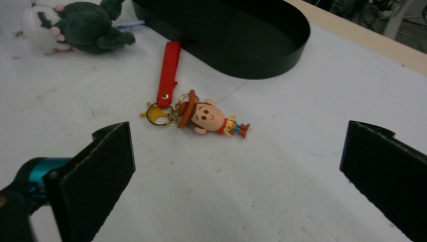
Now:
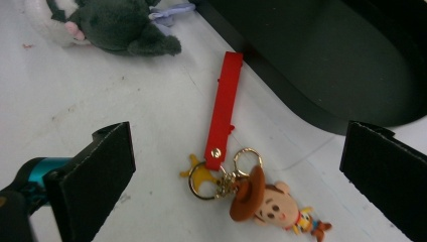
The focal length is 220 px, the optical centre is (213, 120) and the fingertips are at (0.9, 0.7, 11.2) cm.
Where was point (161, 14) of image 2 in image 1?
[120, 24]
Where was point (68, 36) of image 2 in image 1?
[52, 39]
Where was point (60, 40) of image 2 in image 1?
[45, 45]
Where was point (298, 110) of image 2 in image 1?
[224, 69]
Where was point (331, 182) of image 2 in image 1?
[250, 105]
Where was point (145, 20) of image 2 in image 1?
[109, 25]
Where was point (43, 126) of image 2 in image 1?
[30, 103]
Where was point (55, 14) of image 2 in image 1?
[44, 23]
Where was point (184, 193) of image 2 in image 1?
[144, 126]
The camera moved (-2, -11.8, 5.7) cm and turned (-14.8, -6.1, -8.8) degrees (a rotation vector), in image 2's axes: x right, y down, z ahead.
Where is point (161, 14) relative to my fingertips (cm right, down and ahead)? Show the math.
Match in image 1: (120, 24)
Lens distortion: small
Without the rotation = (120, 24) rotated by (14.8, 6.1, 8.8) degrees = (155, -62)
Disparity in y = -62 − 14 = -76 px
Pixels from centre = -62 − 120 = -182 px
Depth = (focal length × move down − pixels from centre × move ahead) / disparity = (220 × (-11.8) − (-182) × 5.7) / (-76) = (-2596 − (-1037.4)) / (-76) = -1558.6 / (-76) = 20.5 cm
Right of the camera = (x − centre x) × depth / focal length = (161 − 213) × 20.5 / 220 = -4.8 cm
Down from the camera = (y − centre y) × depth / focal length = (14 − 120) × 20.5 / 220 = -9.9 cm
From the fingertips = (right, down, depth) − fingertips = (-4.8, -9.9, 20.5) − (0.9, 0.7, 11.2) = (-5.7, -10.6, 9.3) cm
Between the fingers? no
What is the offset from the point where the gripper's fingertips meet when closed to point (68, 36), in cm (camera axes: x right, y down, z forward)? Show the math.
Match in image 1: (52, 39)
Lens distortion: small
Without the rotation = (52, 39) rotated by (14.8, 6.1, 8.8) degrees = (84, -50)
Disparity in y = -50 − 36 = -86 px
Pixels from centre = -50 − 120 = -170 px
Depth = (focal length × move down − pixels from centre × move ahead) / disparity = (220 × (-11.8) − (-170) × 5.7) / (-86) = (-2596 − (-969)) / (-86) = -1627 / (-86) = 18.9 cm
Right of the camera = (x − centre x) × depth / focal length = (68 − 213) × 18.9 / 220 = -12.5 cm
Down from the camera = (y − centre y) × depth / focal length = (36 − 120) × 18.9 / 220 = -7.2 cm
From the fingertips = (right, down, depth) − fingertips = (-12.5, -7.2, 18.9) − (0.9, 0.7, 11.2) = (-13.4, -7.9, 7.7) cm
Between the fingers? no
